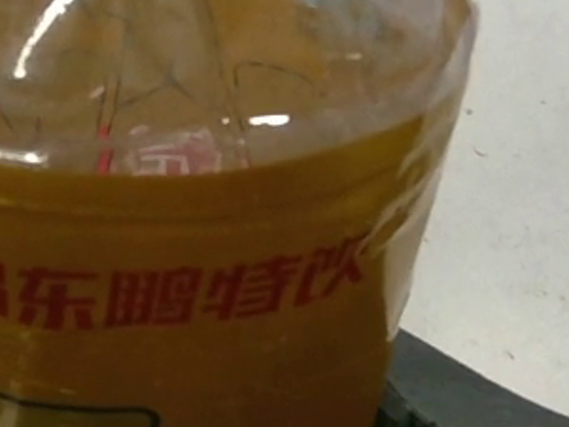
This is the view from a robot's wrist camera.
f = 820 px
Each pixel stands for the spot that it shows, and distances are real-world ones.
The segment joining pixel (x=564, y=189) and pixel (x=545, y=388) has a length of 4.4 inches.
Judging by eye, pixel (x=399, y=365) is 3.9 inches from the camera.
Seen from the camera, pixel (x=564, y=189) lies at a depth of 17.7 inches.
